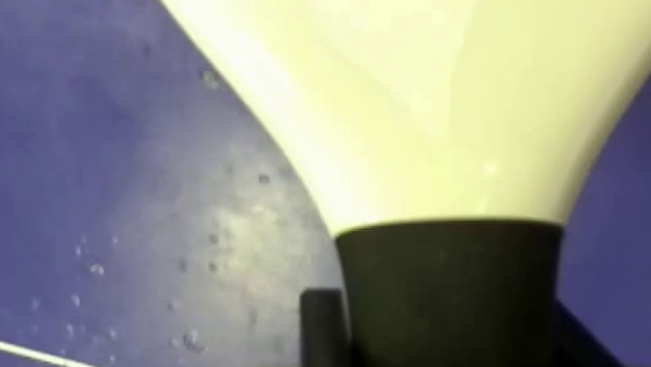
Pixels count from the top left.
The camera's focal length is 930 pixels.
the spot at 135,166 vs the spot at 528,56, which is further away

the spot at 135,166

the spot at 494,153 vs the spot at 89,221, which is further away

the spot at 89,221

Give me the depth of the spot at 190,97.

33.9 centimeters

